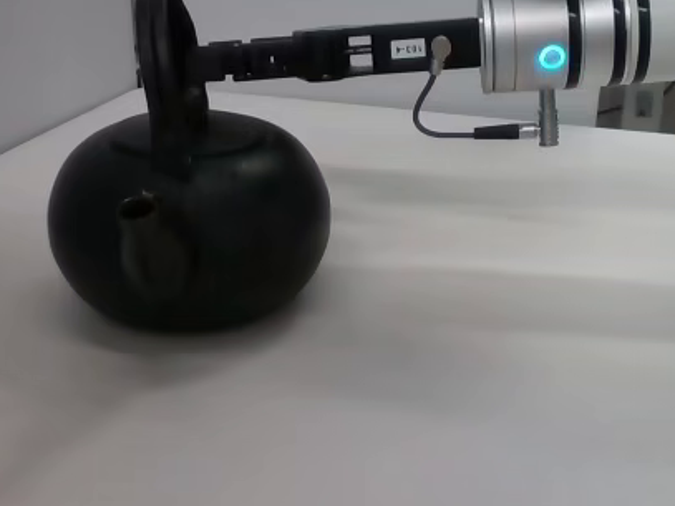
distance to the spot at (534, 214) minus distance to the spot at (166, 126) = 0.181 m
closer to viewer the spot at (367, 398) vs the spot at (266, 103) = The spot at (367, 398)
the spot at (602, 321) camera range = 0.491 m
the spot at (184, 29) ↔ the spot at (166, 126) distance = 0.059 m
